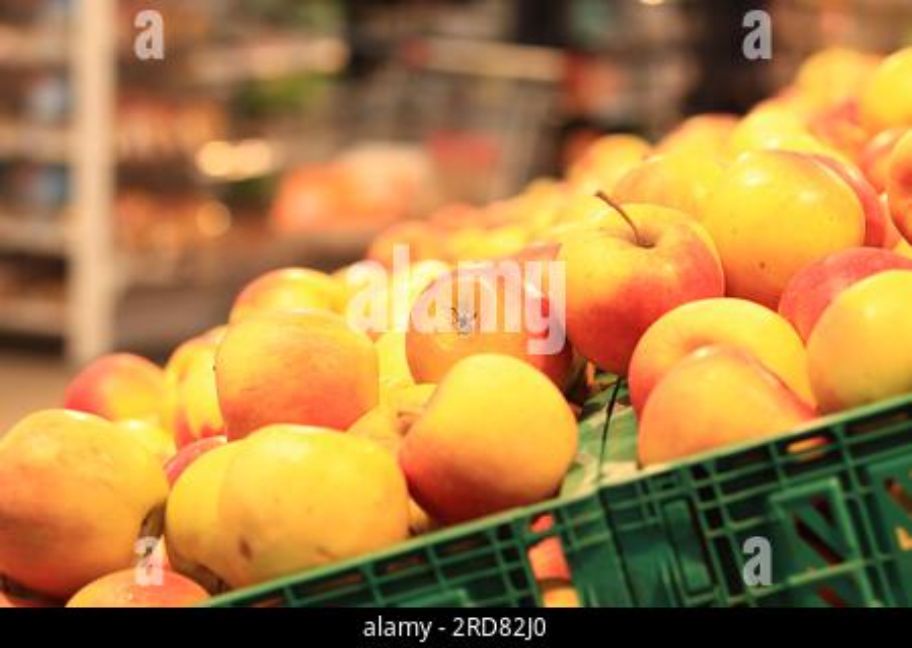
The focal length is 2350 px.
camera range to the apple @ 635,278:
1.054 metres
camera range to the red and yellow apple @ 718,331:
1.000 metres
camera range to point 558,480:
0.971 metres
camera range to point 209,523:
0.981 metres
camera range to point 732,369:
0.946 metres
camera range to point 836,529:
0.899 metres
